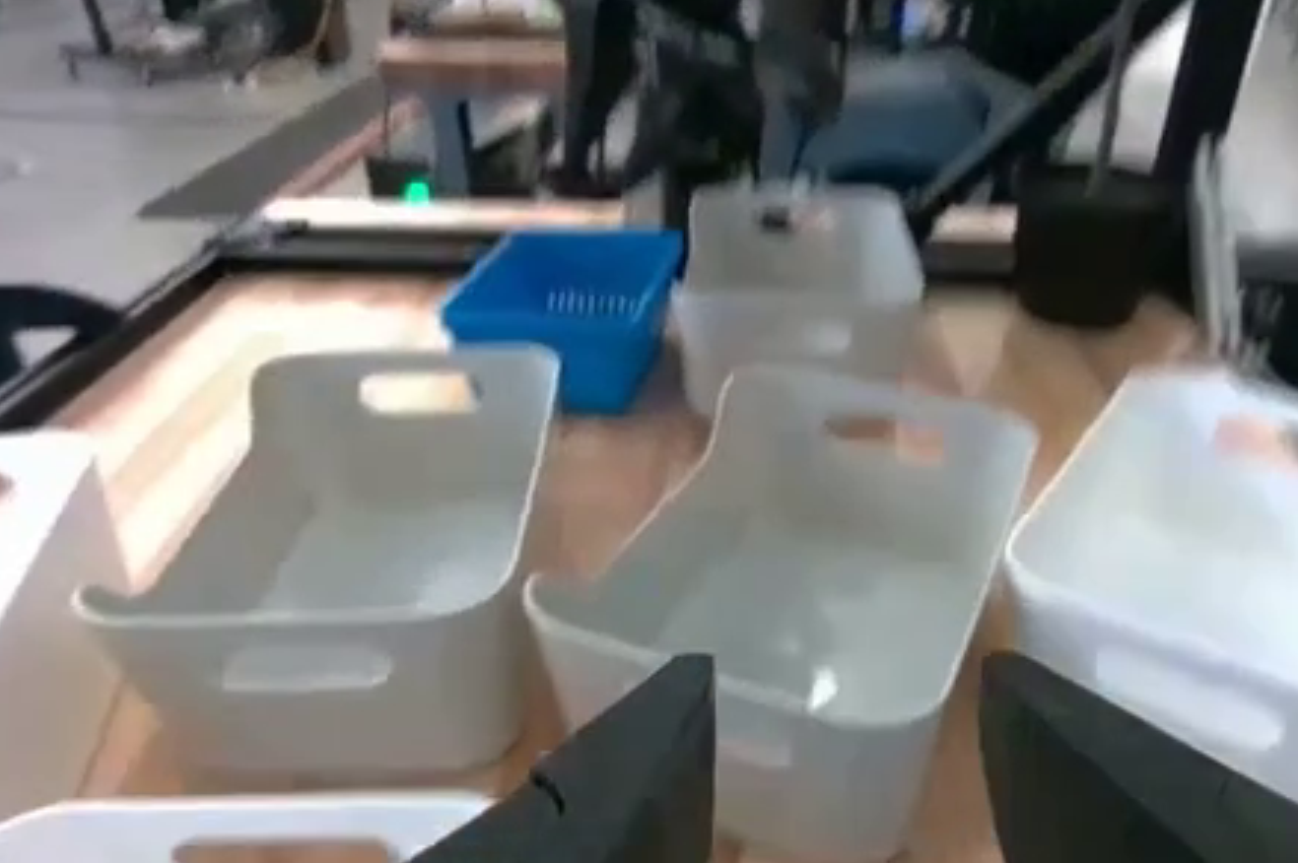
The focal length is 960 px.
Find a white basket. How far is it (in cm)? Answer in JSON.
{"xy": [808, 565], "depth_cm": 45.0}
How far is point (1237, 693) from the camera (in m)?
0.289
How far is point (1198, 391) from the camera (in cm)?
43.4
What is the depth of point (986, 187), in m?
0.715
